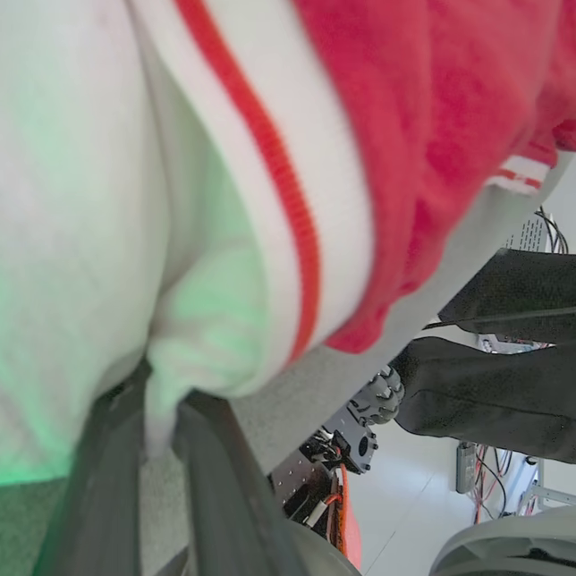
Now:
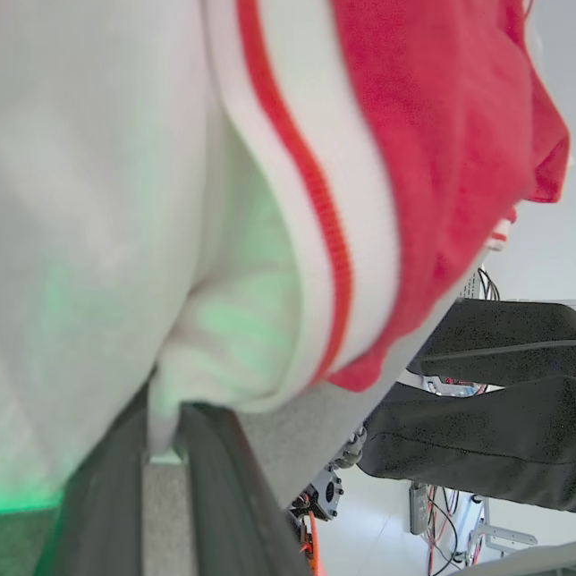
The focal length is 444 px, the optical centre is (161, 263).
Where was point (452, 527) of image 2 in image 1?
[501, 487]
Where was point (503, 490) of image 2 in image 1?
[550, 450]
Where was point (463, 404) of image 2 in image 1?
[511, 362]
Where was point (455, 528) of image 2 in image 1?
[505, 488]
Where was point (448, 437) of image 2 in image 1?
[492, 395]
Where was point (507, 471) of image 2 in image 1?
[555, 431]
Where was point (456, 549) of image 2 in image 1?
[505, 509]
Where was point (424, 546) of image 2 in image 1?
[470, 505]
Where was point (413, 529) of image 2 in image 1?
[459, 488]
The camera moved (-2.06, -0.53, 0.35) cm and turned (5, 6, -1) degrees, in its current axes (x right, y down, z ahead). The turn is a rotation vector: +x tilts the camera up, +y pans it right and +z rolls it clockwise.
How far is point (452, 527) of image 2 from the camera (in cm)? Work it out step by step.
In image 1: (501, 487)
Lens distortion: too large to triangulate
Depth by eye: about 131.0 cm
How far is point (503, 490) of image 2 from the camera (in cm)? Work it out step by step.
In image 1: (550, 450)
Lens distortion: too large to triangulate
Depth by eye: about 61.1 cm
